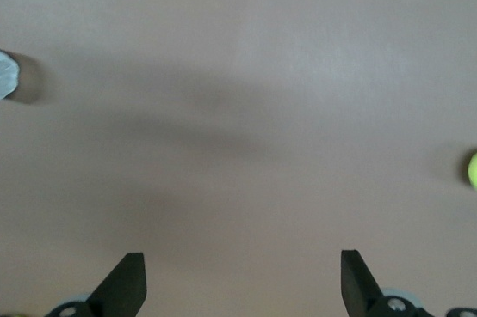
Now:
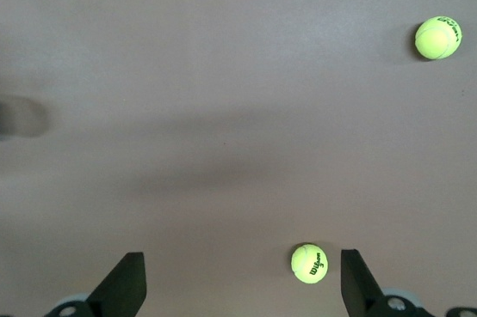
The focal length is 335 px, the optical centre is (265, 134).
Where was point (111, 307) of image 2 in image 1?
on the gripper
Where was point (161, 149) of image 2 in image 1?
[155, 181]
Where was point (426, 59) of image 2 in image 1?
[472, 184]
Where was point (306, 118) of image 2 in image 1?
[324, 201]
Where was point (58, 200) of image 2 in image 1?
[19, 195]
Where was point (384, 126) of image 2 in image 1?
[403, 237]
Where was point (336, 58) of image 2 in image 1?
[379, 151]
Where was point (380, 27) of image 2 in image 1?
[437, 135]
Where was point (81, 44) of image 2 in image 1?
[105, 37]
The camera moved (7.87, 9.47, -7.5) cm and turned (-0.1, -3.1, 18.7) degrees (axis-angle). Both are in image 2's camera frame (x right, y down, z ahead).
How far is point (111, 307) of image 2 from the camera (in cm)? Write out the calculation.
Same point in image 1: it moves with the camera, so can't triangulate
Depth: about 11.9 cm
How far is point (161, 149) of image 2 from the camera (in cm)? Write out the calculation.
Same point in image 1: (155, 181)
Lens distortion: small
Without the rotation = (155, 181) rotated by (0.1, 3.1, -18.7) degrees = (195, 209)
Shift in y = 209 - 149 = 60 px
Pixels from centre = 209 - 134 = 75 px
Depth = (focal length * move down - pixels from centre * move ahead) / shift = (335 * 9.47 - 75 * (-7.5)) / 60 = (3172.45 - (-562.5)) / 60 = 3734.95 / 60 = 62.2 cm
